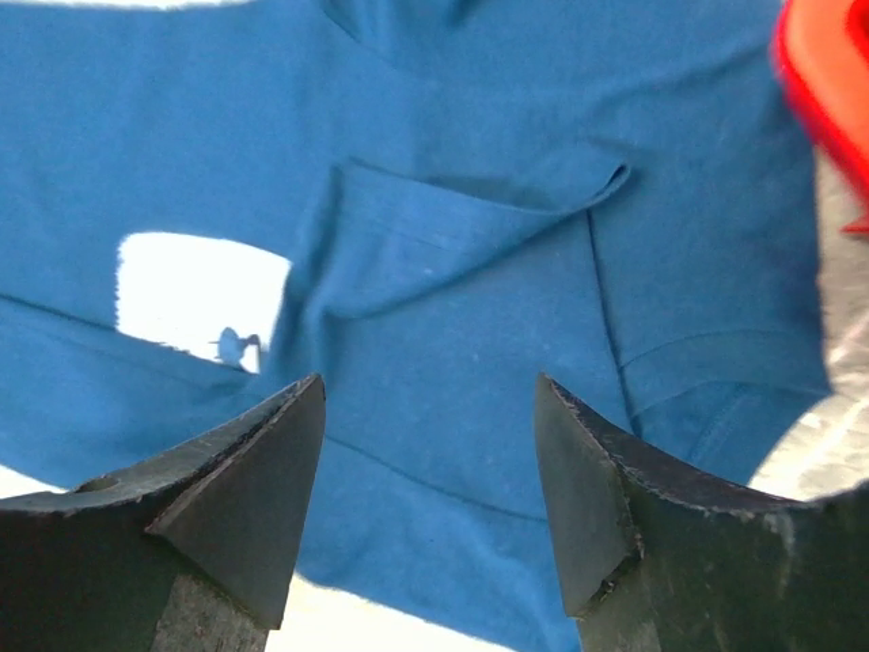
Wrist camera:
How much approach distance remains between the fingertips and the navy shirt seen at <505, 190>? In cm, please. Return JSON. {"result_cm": 11.5}
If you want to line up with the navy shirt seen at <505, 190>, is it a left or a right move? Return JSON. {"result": "right"}
